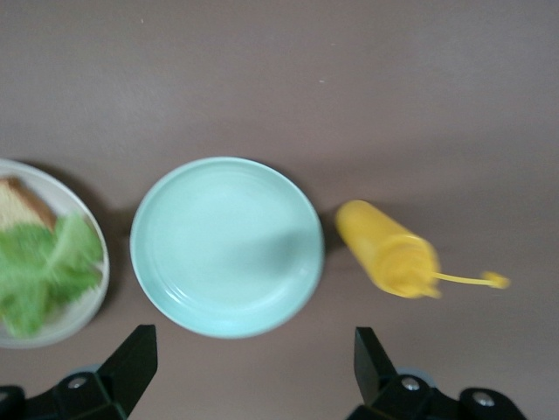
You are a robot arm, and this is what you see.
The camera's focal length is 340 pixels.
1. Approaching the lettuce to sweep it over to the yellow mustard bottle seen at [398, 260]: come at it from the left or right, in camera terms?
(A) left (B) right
(A)
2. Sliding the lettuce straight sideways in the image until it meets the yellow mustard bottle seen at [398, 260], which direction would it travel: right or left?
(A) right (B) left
(A)
